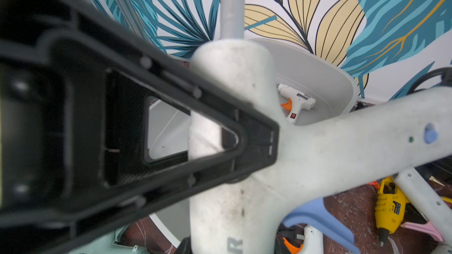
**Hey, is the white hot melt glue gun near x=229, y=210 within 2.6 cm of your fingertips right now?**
no

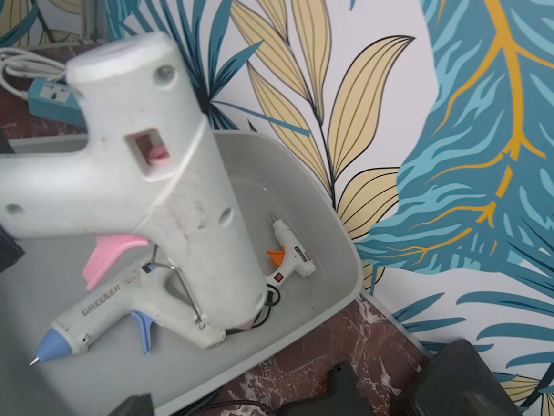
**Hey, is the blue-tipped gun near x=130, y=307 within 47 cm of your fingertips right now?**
yes

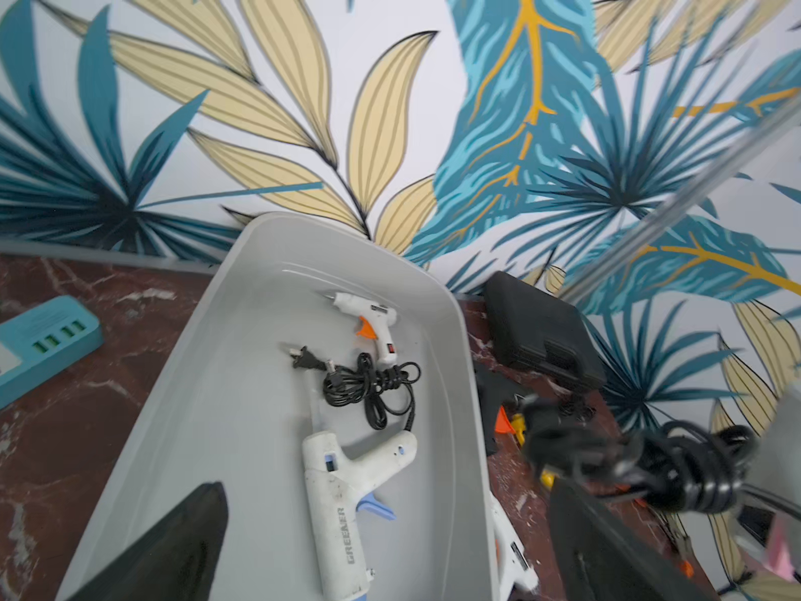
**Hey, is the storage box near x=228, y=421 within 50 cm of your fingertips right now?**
yes

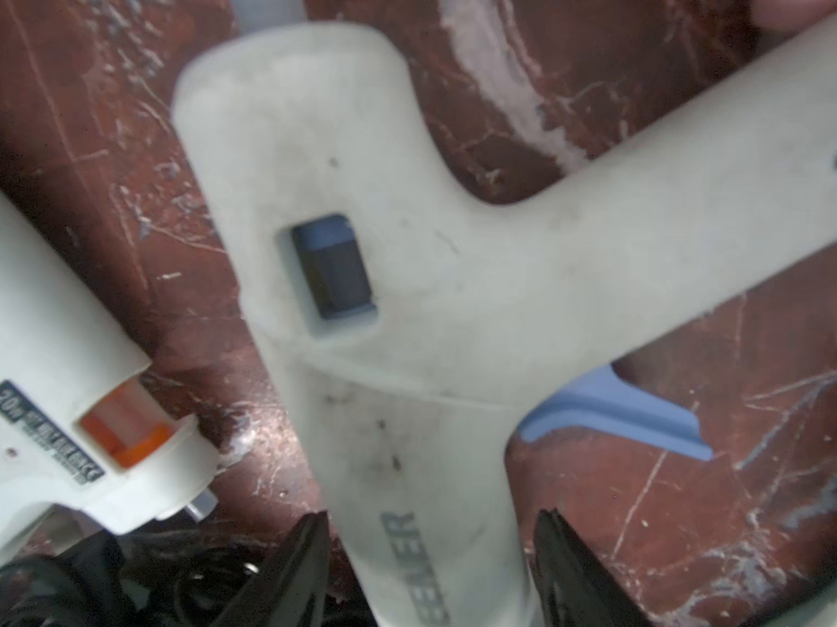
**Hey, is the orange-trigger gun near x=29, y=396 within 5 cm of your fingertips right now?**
no

